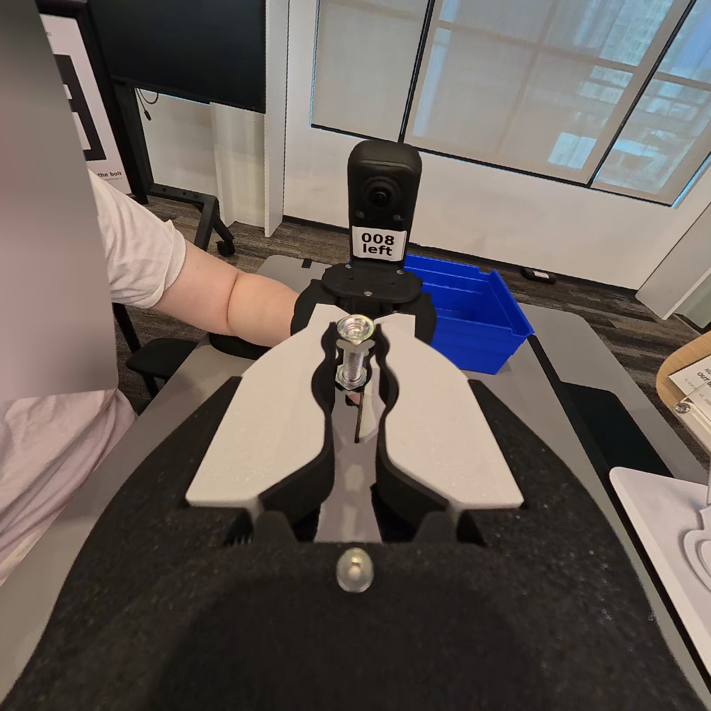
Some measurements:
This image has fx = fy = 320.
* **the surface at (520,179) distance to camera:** 249.8 centimetres.
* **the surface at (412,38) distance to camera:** 208.9 centimetres.
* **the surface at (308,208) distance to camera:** 278.5 centimetres.
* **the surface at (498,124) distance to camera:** 234.2 centimetres.
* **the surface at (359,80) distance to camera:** 224.7 centimetres.
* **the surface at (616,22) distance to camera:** 195.8 centimetres.
